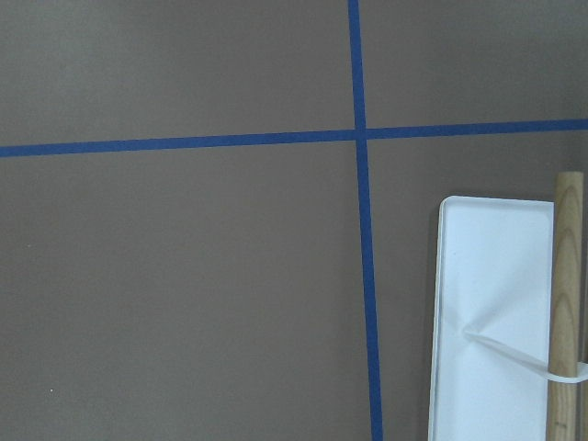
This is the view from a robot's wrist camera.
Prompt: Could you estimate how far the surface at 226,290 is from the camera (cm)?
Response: 38.3 cm.

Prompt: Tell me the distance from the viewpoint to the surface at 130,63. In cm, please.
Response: 39.8 cm.

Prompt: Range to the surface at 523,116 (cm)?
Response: 38.8 cm.

